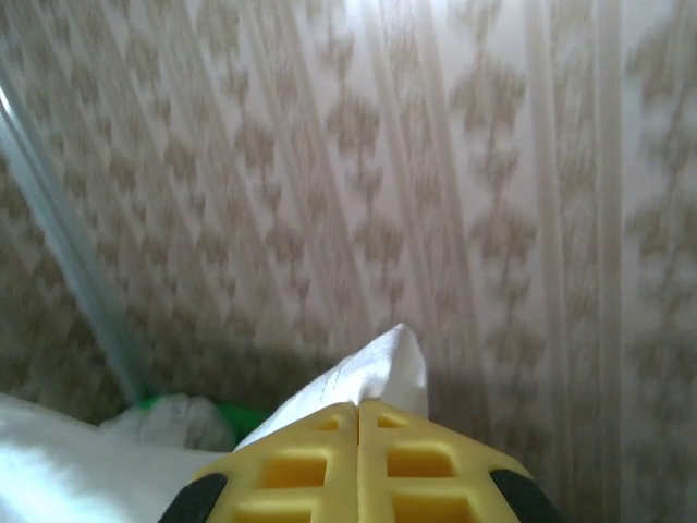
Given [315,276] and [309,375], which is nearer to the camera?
[315,276]

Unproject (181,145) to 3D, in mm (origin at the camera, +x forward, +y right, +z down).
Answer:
(585, -235, -160)

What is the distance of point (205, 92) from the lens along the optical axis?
527 mm

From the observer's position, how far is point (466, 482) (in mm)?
61

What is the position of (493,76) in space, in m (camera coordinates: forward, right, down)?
(0.374, 0.126, -0.163)

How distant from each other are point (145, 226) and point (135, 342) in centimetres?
31.7

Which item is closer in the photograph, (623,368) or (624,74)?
(624,74)

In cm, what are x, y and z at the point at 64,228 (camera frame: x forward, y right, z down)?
(78.9, -53.8, -6.2)

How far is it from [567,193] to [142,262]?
2.227 ft

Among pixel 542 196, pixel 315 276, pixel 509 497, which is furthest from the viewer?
pixel 315 276

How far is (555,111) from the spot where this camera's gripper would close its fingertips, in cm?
36.1

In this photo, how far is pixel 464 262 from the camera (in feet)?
1.523

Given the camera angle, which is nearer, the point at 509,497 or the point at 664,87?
the point at 509,497

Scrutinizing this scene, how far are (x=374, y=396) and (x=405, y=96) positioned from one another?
1.225 feet

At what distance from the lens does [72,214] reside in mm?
785

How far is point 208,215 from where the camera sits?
0.619 m

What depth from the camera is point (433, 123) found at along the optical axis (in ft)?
1.364

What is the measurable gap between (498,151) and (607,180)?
0.096 meters

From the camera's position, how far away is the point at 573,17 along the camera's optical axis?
331 millimetres

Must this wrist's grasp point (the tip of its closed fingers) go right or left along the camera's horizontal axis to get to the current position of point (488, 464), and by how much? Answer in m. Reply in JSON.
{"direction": "right", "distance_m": 0.020}

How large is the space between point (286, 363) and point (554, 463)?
40.0cm

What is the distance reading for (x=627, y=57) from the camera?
32.6 centimetres

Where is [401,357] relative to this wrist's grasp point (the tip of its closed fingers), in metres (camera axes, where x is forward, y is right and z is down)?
(0.017, 0.012, -0.011)

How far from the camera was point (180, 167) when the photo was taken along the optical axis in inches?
23.78

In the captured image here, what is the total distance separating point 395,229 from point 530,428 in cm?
29.5

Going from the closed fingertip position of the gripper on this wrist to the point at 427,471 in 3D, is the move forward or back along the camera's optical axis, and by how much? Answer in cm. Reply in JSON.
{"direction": "back", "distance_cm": 2.1}

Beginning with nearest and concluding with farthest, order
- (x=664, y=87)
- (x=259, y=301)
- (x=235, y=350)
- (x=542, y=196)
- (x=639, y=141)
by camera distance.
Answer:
(x=664, y=87), (x=639, y=141), (x=542, y=196), (x=259, y=301), (x=235, y=350)
